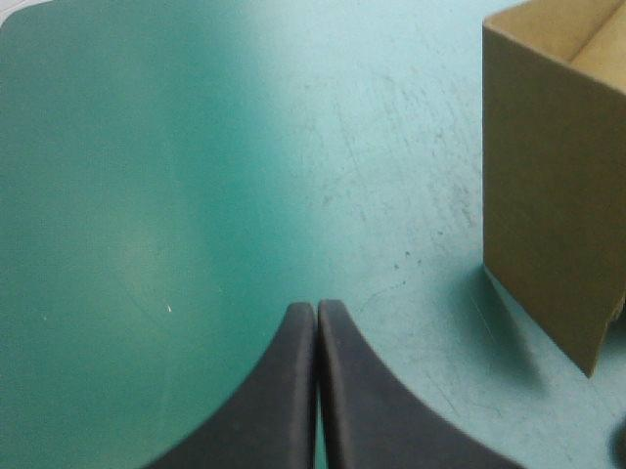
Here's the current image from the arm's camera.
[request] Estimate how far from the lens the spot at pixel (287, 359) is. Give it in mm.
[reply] 88 millimetres
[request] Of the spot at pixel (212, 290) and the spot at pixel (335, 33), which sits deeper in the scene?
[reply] the spot at pixel (335, 33)
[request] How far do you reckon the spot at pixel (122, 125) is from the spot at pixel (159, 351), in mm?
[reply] 237 millimetres
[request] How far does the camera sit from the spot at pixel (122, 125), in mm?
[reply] 475 millimetres
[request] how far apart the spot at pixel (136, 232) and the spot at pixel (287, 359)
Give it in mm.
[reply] 345 millimetres
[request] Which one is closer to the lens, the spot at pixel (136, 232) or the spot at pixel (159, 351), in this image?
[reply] the spot at pixel (159, 351)
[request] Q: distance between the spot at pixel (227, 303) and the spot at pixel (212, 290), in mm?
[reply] 17 millimetres
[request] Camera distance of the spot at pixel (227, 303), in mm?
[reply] 360 millimetres
